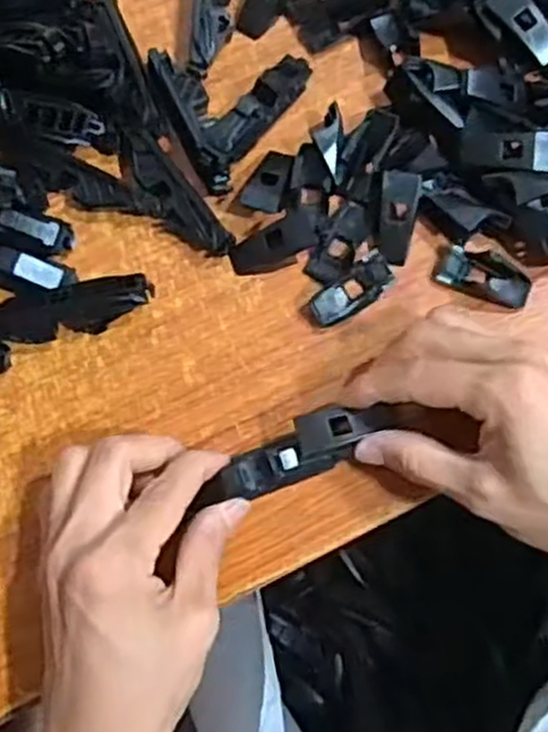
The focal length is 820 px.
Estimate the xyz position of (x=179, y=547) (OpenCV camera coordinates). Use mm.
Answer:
(-36, 69, 321)

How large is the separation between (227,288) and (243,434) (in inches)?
2.64

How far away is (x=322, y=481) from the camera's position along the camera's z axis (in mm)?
352

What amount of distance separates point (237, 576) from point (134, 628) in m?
0.066

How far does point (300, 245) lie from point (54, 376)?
0.124m

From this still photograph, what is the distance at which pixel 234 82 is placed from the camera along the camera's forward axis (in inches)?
15.48

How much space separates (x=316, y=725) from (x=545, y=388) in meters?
0.502

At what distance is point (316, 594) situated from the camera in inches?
28.23

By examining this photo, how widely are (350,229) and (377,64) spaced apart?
9.1 centimetres

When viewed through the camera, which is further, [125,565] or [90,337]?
[90,337]

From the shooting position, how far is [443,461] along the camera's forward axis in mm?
312

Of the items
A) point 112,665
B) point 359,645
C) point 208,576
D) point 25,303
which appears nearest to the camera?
point 112,665

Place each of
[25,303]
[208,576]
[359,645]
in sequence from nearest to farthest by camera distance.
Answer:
[208,576], [25,303], [359,645]

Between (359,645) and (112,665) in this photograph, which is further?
(359,645)

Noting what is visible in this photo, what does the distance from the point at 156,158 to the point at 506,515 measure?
217 millimetres

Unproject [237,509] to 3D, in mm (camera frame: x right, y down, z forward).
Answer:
(-15, 58, 342)

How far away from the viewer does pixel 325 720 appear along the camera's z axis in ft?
2.286

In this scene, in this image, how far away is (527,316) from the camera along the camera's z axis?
0.365m

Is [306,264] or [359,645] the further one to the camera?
[359,645]

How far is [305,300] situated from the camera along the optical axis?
36.9 centimetres

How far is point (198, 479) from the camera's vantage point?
324mm

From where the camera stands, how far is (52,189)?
0.377 metres

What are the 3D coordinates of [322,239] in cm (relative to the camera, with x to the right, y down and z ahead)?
(2.2, -5.9, 37.5)
